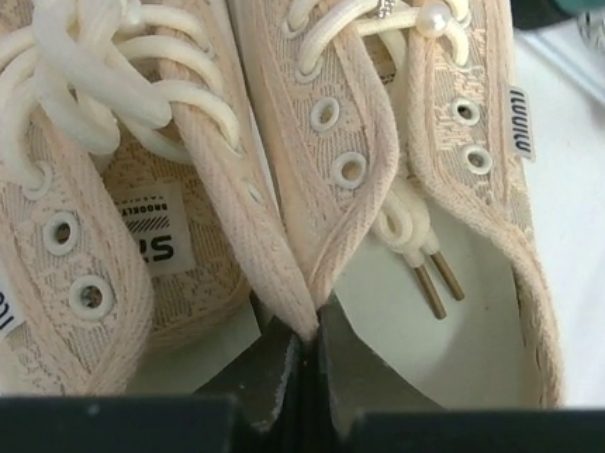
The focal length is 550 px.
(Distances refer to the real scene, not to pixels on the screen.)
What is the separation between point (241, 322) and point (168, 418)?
113mm

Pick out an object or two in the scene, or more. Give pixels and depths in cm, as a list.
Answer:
- beige sneakers [215,192]: 12.5 cm

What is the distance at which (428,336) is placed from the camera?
0.157 m

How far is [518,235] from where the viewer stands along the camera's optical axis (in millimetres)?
134

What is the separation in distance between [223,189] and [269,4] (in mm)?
58

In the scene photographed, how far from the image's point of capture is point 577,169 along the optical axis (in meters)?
0.443

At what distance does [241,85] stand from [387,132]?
0.128ft

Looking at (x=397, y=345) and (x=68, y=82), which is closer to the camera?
(x=68, y=82)

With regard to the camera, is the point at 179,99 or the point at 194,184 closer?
the point at 179,99

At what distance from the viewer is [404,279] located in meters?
0.154

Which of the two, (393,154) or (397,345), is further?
(397,345)

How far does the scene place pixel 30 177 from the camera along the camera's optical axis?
129mm

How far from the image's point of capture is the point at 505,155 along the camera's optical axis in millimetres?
141

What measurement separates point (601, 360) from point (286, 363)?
50.4cm

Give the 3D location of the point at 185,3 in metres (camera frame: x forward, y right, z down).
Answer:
(0.142, -0.030, -0.057)

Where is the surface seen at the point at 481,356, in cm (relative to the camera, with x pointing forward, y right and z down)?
(15.0, 4.9, 3.6)

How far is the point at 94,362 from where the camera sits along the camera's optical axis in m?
0.118

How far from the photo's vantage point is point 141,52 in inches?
5.01
